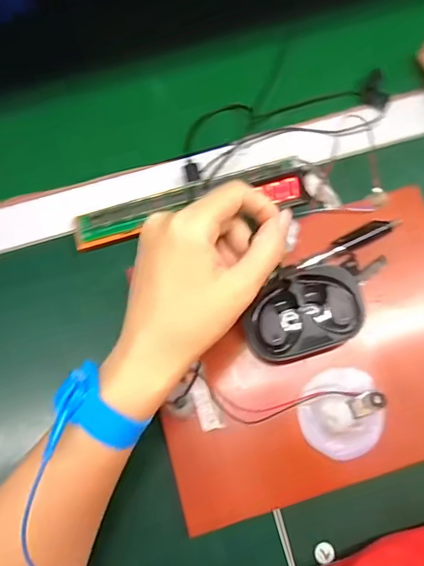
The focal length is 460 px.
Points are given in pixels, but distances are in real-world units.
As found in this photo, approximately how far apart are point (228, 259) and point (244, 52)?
1.101 feet

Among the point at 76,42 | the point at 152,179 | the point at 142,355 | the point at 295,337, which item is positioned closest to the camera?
the point at 142,355

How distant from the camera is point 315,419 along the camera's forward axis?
1.089 ft

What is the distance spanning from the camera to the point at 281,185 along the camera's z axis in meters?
0.335

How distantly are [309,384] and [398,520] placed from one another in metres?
0.112

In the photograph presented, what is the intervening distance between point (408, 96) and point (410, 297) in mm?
190

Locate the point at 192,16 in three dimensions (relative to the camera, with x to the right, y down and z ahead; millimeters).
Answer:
(-22, -298, 503)

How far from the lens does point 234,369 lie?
35.3 cm

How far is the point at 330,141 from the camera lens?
0.386m

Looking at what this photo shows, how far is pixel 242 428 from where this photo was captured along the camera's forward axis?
342 mm

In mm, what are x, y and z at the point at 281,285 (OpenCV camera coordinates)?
(52, 2, 337)

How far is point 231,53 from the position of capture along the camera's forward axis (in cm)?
52.0

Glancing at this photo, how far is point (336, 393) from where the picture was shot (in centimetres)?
33.0

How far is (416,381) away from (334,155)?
196mm

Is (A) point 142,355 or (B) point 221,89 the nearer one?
(A) point 142,355

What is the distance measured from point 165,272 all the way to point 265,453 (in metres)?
0.170

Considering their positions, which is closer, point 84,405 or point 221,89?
point 84,405

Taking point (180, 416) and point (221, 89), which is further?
point (221, 89)

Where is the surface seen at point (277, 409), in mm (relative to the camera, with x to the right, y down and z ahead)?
(49, 94, 343)

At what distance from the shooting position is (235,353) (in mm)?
355

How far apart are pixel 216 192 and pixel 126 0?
352 mm

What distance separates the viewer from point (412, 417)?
340 millimetres

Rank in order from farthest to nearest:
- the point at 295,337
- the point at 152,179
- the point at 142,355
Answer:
the point at 152,179 > the point at 295,337 > the point at 142,355
